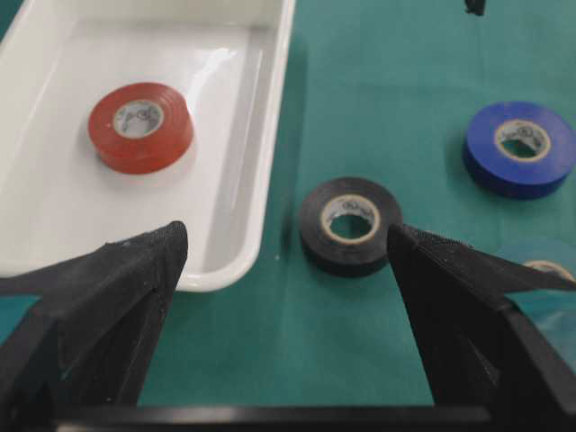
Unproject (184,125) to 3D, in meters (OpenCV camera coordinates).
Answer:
(-0.070, -0.062, 0.416)

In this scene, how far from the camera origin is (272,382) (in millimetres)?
329

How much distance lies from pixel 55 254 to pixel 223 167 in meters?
0.129

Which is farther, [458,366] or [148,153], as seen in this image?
[148,153]

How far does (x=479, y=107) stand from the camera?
437mm

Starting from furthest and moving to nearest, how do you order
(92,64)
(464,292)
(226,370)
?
(92,64)
(226,370)
(464,292)

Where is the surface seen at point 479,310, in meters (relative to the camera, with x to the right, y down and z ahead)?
(0.037, 0.018, 0.105)

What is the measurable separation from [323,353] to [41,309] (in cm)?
26.0

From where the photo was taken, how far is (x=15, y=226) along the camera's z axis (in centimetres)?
39.7

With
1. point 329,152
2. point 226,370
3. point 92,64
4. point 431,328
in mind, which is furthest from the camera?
point 92,64

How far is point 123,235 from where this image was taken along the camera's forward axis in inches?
15.29

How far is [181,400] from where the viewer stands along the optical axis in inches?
12.85

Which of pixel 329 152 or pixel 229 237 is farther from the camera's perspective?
pixel 329 152

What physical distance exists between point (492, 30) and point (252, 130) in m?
0.229

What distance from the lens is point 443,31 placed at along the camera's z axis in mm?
486

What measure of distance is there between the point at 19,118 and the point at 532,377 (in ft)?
1.447

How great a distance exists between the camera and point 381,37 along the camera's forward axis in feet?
1.595

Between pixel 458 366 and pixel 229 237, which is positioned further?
pixel 229 237

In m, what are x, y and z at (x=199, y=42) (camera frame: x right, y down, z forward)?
(-0.070, -0.146, 0.493)

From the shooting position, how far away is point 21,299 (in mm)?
97

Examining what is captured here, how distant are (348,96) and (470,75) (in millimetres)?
100

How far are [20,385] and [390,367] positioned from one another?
0.894ft

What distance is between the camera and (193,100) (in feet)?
1.495
